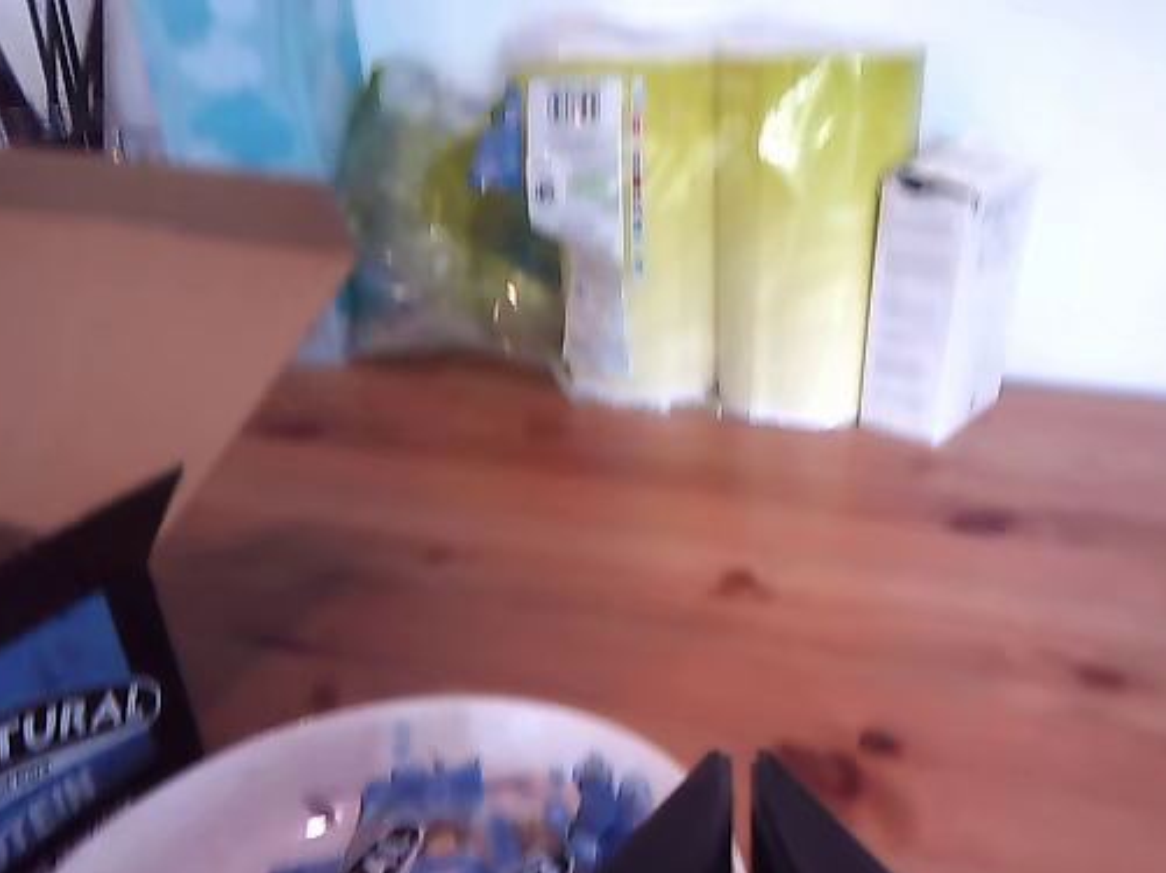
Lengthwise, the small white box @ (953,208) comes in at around 16.3cm.
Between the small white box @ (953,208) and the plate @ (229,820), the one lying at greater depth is the small white box.
